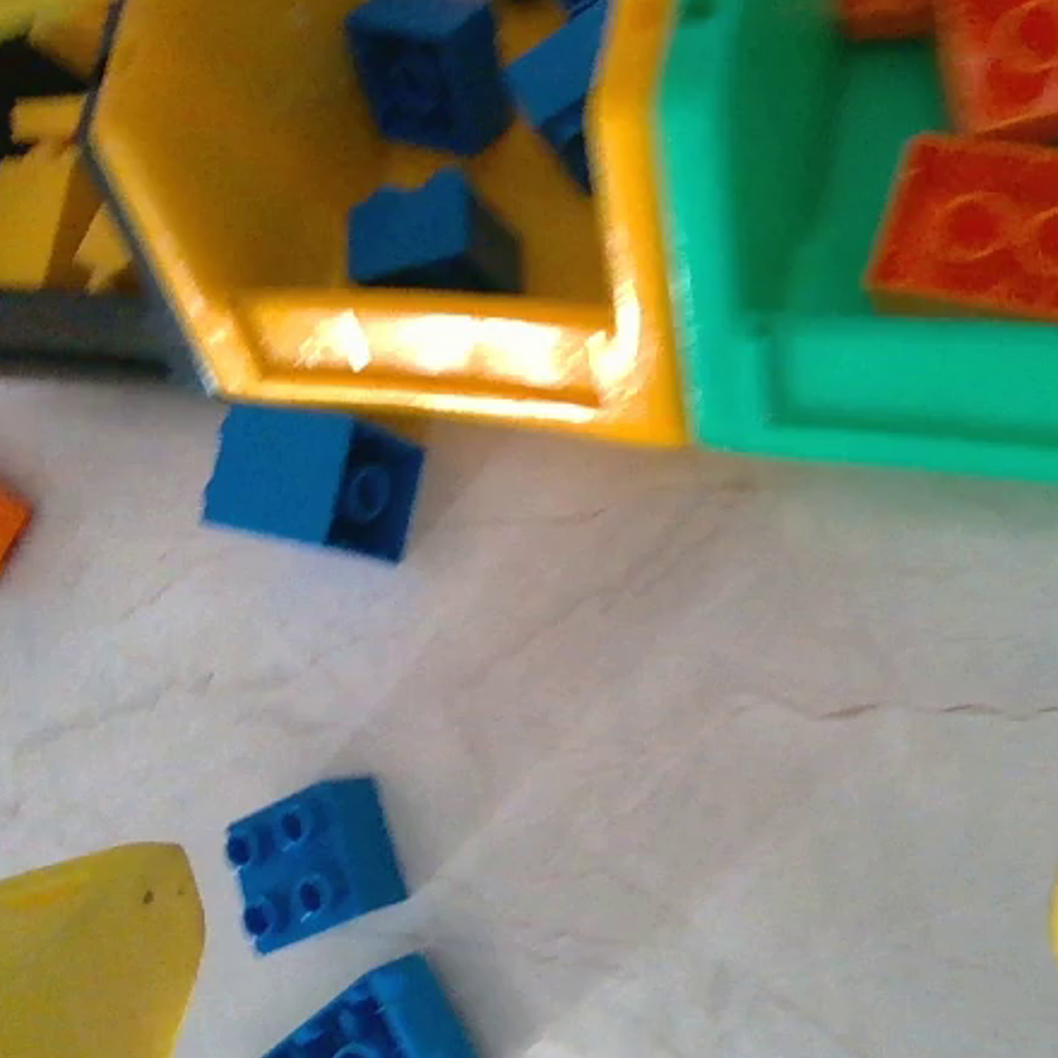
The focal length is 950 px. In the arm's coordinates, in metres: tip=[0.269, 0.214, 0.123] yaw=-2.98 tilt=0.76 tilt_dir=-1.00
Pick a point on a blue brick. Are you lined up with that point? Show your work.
Blue brick: at (421, 42)
Spot straight below the gripper: (812, 813)
Gap right in the picture ≈ -0.073 m
Gap up in the picture ≈ 0.175 m
Picture right, in the arm's axes = (cos(yaw), sin(yaw)) = (cos(-2.98), sin(-2.98)) = (-0.987, -0.161)
Picture up, in the arm's axes = (-sin(yaw), cos(yaw)) = (0.161, -0.987)
Move = gap right * picture right + gap up * picture up = -0.073 * (-0.987, -0.161) + 0.175 * (0.161, -0.987) = (0.100, -0.161) m
Target = tip + move = (0.269, 0.214) + (0.100, -0.161) = (0.369, 0.053) m
Length of the move = sqrt(0.100^2 + (-0.161)^2) = 0.190 m
Lined up (within 0.02 m)? 0.190 >= 0.02, so no
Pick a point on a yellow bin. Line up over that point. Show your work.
Yellow bin: at (236, 143)
Spot straight below the gripper: (812, 813)
Gap right in the picture ≈ -0.106 m
Gap up in the picture ≈ 0.145 m
Picture right, in the arm's axes = (cos(yaw), sin(yaw)) = (cos(-2.98), sin(-2.98)) = (-0.987, -0.161)
Picture up, in the arm's axes = (-sin(yaw), cos(yaw)) = (0.161, -0.987)
Move = gap right * picture right + gap up * picture up = -0.106 * (-0.987, -0.161) + 0.145 * (0.161, -0.987) = (0.128, -0.126) m
Target = tip + move = (0.269, 0.214) + (0.128, -0.126) = (0.397, 0.088) m
Length of the move = sqrt(0.128^2 + (-0.126)^2) = 0.180 m
Lined up before moving (within 0.02 m)? 0.180 >= 0.02, so no
